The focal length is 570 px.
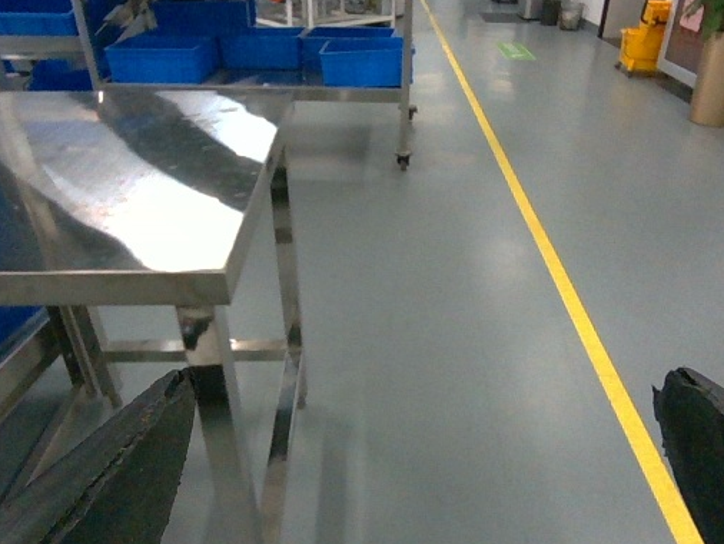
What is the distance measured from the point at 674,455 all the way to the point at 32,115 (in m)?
1.07

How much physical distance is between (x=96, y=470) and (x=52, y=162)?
2.645 ft

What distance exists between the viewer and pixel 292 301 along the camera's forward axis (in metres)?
1.28

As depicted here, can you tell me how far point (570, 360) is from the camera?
1601 millimetres

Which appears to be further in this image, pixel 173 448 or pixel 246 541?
pixel 246 541

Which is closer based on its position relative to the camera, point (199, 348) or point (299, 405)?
point (199, 348)

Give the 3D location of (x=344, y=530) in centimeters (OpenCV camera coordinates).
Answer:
(-3.5, 52.1, 117.3)

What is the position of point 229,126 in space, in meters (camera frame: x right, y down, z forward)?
(-0.203, -0.224, 0.882)

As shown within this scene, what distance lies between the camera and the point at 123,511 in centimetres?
7.7

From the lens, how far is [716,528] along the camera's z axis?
0.09 meters

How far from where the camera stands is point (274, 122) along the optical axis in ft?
2.96

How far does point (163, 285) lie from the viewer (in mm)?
530

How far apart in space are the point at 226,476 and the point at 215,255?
297mm

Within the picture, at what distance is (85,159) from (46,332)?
2.343 feet

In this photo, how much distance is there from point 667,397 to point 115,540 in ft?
0.29

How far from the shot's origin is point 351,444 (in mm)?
1363

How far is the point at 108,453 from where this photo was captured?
3.03 inches

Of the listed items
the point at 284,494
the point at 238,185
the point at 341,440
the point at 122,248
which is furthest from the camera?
the point at 341,440

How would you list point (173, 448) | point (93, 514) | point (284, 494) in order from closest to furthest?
point (93, 514) → point (173, 448) → point (284, 494)

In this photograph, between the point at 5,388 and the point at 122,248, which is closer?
the point at 122,248

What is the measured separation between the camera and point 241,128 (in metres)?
0.88

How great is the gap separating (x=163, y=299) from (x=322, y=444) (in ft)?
3.00

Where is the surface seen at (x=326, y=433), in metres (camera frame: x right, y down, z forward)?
(-0.083, 0.385, 1.391)
